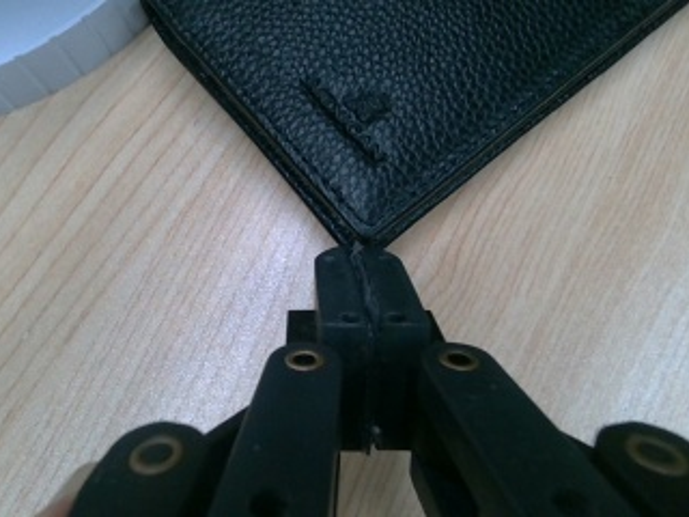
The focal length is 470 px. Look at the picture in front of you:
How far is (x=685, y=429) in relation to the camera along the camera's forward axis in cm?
11.0

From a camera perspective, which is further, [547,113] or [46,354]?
[547,113]

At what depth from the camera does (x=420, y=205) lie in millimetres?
113

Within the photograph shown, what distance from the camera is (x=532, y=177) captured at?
12.6cm

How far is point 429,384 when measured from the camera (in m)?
0.07

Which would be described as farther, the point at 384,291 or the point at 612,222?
the point at 612,222

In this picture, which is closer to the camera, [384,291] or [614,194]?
[384,291]

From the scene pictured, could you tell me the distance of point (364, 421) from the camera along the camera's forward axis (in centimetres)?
8.1

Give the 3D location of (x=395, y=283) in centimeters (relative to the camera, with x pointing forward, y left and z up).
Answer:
(8.6, -0.9, -0.4)

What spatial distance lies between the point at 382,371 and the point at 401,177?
0.05m

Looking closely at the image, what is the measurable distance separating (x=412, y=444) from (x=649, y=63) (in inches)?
4.99

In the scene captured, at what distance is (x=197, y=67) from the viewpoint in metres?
0.12

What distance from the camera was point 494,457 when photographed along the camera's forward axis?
54 mm

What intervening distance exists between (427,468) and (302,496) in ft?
0.11

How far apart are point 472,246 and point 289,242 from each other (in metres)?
0.05

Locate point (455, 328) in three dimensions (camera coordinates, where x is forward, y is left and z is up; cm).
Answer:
(11.4, -2.6, -1.7)

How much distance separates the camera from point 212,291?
0.11 metres
